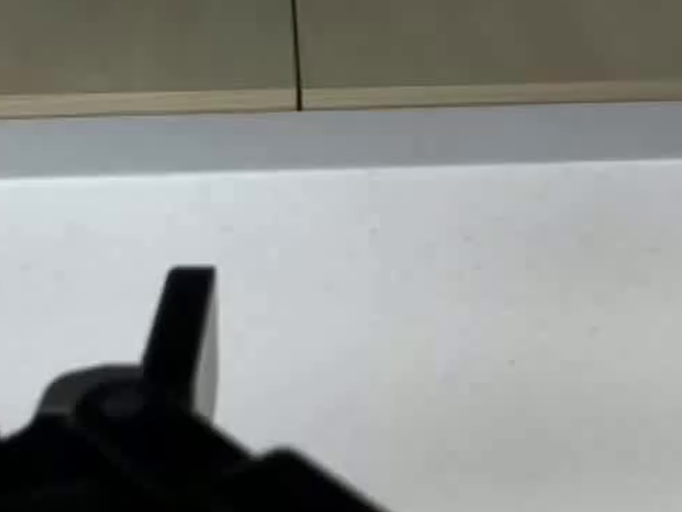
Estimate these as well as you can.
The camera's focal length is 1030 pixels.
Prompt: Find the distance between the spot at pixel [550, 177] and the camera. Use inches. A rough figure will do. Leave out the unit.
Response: 15

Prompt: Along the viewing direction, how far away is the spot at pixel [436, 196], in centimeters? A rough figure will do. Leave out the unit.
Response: 39

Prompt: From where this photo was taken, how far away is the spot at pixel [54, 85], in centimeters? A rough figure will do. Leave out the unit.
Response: 37

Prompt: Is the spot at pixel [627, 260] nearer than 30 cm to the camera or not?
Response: no

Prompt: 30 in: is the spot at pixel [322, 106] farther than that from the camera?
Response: no

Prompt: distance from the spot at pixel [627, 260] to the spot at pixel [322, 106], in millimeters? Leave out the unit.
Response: 137

